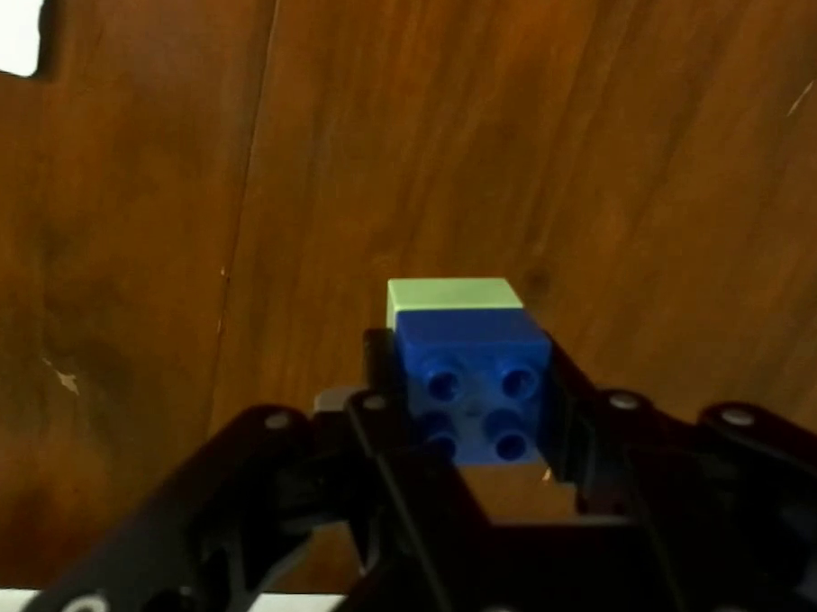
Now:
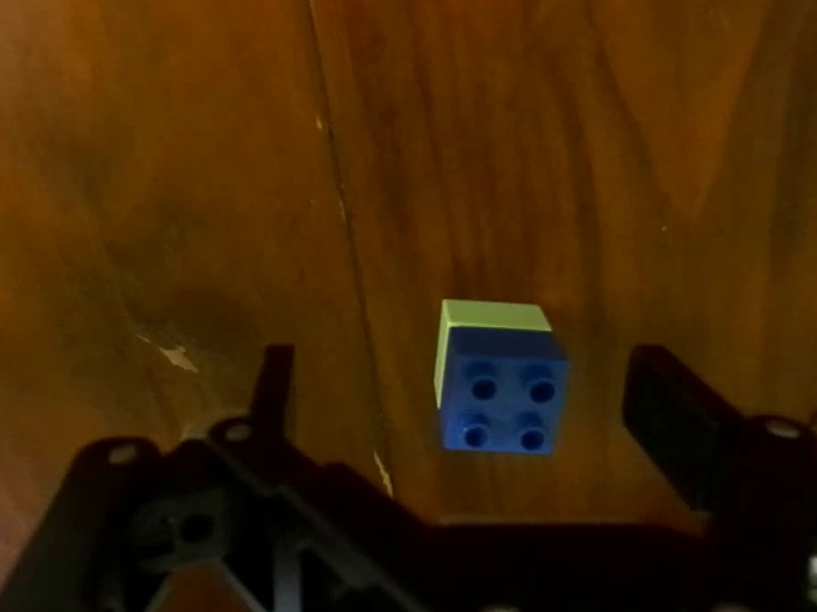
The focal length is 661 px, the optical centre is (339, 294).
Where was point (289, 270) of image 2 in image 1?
[170, 349]
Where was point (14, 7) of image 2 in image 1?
[41, 132]
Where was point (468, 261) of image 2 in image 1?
[289, 380]
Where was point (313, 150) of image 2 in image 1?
[213, 284]
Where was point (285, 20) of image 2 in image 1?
[222, 206]
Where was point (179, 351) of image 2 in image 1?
[70, 377]
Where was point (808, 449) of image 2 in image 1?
on the gripper
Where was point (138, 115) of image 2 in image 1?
[102, 224]
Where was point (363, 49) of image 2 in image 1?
[265, 240]
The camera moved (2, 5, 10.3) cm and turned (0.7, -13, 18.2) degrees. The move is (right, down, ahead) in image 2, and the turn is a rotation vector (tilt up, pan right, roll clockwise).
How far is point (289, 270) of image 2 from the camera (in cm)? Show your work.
In image 1: (170, 349)
Lens distortion: small
Without the rotation = (170, 349) rotated by (-0.7, 13, -18.2) degrees = (347, 381)
Parallax in y = 381 - 270 = 111 px
Pixels from centre = 381 - 294 = 87 px
Depth = (focal length * move down - pixels from centre * move ahead) / parallax = (661 * 5 - 87 * 10.3) / 111 = (3305 - 896.1) / 111 = 2408.9 / 111 = 21.7 cm
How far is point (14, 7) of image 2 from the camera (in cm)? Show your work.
In image 1: (41, 132)
Lens distortion: small
Without the rotation = (41, 132) rotated by (-0.7, 13, -18.2) degrees = (175, 223)
Parallax in y = 223 - 7 = 216 px
Pixels from centre = 223 - 294 = -71 px
Depth = (focal length * move down - pixels from centre * move ahead) / parallax = (661 * 5 - (-71) * 10.3) / 216 = (3305 - (-731.3)) / 216 = 4036.3 / 216 = 18.7 cm
